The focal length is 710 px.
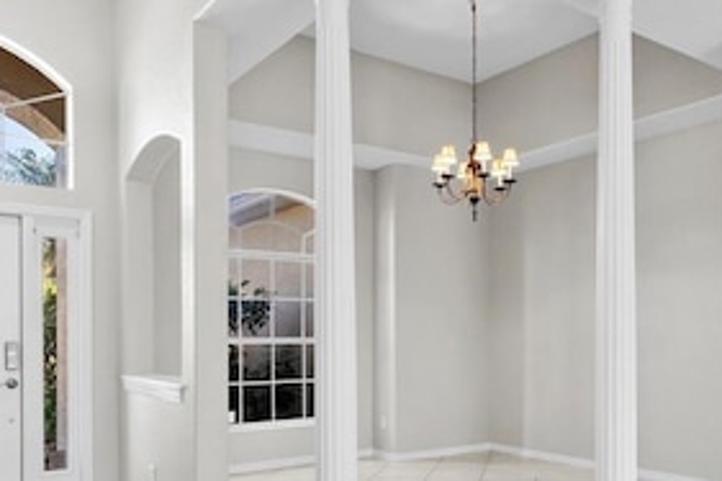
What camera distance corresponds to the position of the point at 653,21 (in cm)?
392

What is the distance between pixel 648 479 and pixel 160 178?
4482mm

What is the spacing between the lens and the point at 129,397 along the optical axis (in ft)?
16.5

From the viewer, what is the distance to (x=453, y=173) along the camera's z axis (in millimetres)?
5745

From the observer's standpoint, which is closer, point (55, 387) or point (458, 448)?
point (55, 387)

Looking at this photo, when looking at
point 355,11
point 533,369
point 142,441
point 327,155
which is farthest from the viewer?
point 533,369

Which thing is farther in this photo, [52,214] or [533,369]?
[533,369]

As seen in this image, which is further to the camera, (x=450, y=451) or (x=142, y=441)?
(x=450, y=451)

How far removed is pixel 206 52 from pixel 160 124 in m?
0.62

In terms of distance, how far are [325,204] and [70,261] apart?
2.75m

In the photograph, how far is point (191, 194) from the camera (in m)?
4.11

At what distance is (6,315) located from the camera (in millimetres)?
5137

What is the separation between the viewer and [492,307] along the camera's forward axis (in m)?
7.29

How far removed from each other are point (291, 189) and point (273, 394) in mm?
1917

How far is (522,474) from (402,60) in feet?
12.6

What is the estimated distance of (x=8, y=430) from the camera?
503 cm

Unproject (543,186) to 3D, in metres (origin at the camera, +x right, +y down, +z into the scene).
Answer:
(1.82, -0.51, 6.85)

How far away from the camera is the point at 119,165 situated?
5.45 metres

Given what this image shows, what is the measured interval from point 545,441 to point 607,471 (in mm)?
3490

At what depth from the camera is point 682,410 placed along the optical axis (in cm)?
522

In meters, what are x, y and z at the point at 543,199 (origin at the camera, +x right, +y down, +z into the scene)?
(1.82, -0.38, 6.81)

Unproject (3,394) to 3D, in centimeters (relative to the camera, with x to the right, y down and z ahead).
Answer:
(-235, 108, 506)

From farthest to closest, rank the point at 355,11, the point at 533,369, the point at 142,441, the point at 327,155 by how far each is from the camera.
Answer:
the point at 533,369
the point at 355,11
the point at 142,441
the point at 327,155
